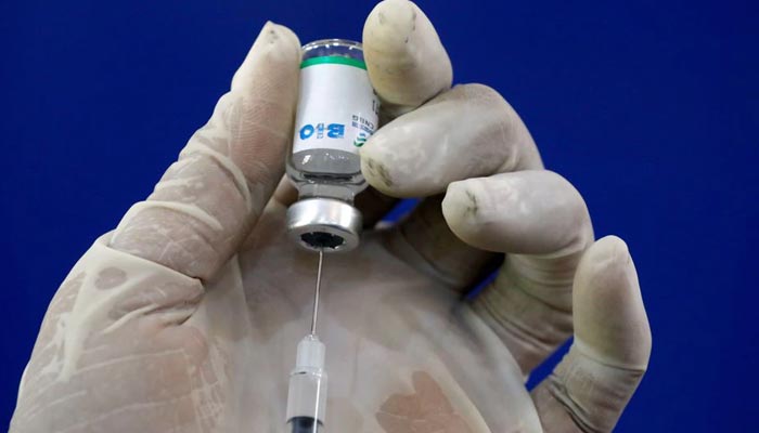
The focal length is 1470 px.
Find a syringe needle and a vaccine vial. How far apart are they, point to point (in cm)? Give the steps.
Syringe needle: pixel (317, 293), depth: about 25.8 cm
Vaccine vial: pixel (330, 145), depth: about 25.0 cm
Gap in the image plane: about 2.6 cm
Depth gap = 25.8 - 25.0 = 0.8 cm
Total distance = sqrt(gap in the image plane^2 + depth gap^2) = sqrt(2.6^2 + 0.8^2) = 2.7 cm
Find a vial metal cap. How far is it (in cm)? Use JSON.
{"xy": [324, 224], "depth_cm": 25.2}
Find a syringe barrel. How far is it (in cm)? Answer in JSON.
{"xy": [307, 389], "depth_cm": 24.3}
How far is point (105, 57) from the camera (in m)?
0.337
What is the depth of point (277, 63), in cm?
25.6
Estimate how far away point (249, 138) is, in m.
0.254
